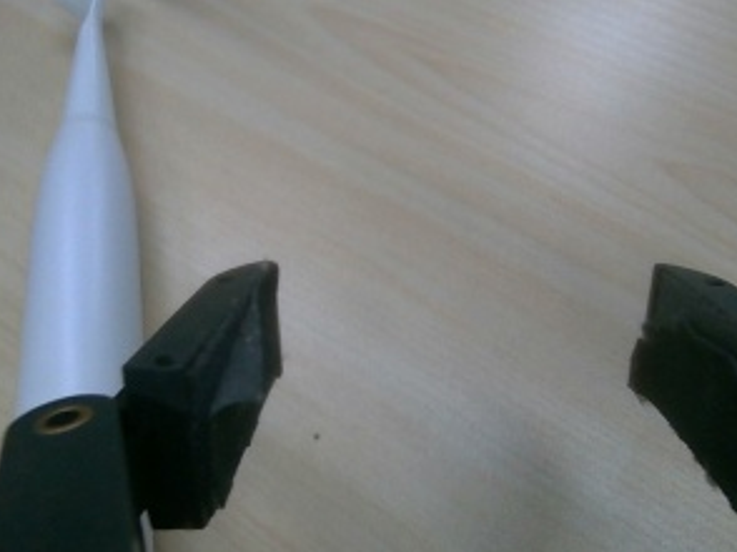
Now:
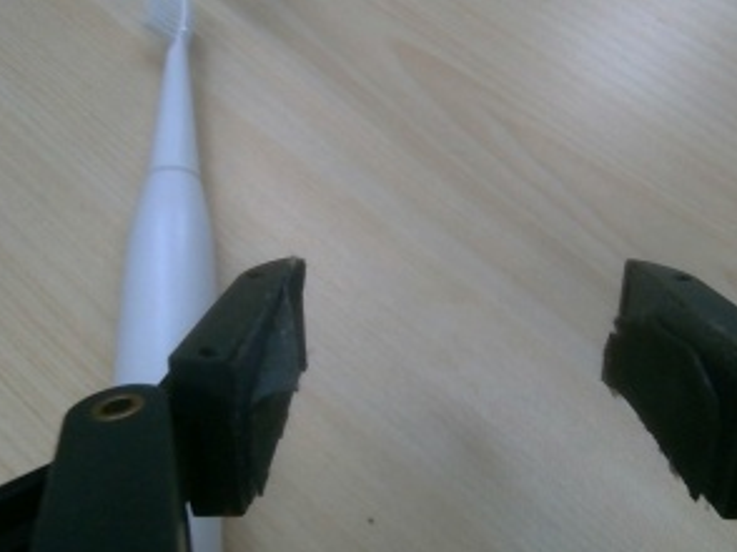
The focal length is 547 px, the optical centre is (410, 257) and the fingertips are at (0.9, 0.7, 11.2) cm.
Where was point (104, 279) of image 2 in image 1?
[19, 238]
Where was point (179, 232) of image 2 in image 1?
[94, 180]
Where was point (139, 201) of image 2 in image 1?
[49, 151]
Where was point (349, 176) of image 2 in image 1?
[275, 123]
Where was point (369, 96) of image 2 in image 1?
[288, 53]
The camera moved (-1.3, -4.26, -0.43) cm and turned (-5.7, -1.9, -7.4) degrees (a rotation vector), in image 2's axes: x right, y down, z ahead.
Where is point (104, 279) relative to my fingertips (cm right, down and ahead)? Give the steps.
In image 1: (19, 238)
Lens distortion: small
Corrected for the turn = (19, 238) rotated by (5.7, 1.9, 7.4) degrees = (50, 136)
Disparity in y = 136 - 279 = -143 px
Pixels from centre = 136 - 257 = -121 px
Depth = (focal length * move down - pixels from centre * move ahead) / disparity = (547 * (-4.26) - (-121) * (-0.43)) / (-143) = (-2330.22 - 52.03) / (-143) = -2382.25 / (-143) = 16.7 cm
Right of the camera = (x - centre x) * depth / focal length = (104 - 410) * 16.7 / 547 = -9.3 cm
Down from the camera = (y - centre y) * depth / focal length = (279 - 257) * 16.7 / 547 = 0.7 cm
Offset = (right, down, depth) - fingertips = (-9.3, 0.7, 16.7) - (0.9, 0.7, 11.2) = (-10.2, 0.0, 5.5) cm
Between the fingers? no
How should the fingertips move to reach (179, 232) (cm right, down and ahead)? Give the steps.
In image 1: (94, 180)
Lens distortion: small
Corrected for the turn = (94, 180) rotated by (5.7, 1.9, 7.4) degrees = (127, 86)
Disparity in y = 86 - 232 = -146 px
Pixels from centre = 86 - 257 = -171 px
Depth = (focal length * move down - pixels from centre * move ahead) / disparity = (547 * (-4.26) - (-171) * (-0.43)) / (-146) = (-2330.22 - 73.53) / (-146) = -2403.75 / (-146) = 16.5 cm
Right of the camera = (x - centre x) * depth / focal length = (179 - 410) * 16.5 / 547 = -7.0 cm
Down from the camera = (y - centre y) * depth / focal length = (232 - 257) * 16.5 / 547 = -0.8 cm
Offset = (right, down, depth) - fingertips = (-7.0, -0.8, 16.5) - (0.9, 0.7, 11.2) = (-7.9, -1.5, 5.3) cm
Between the fingers? no
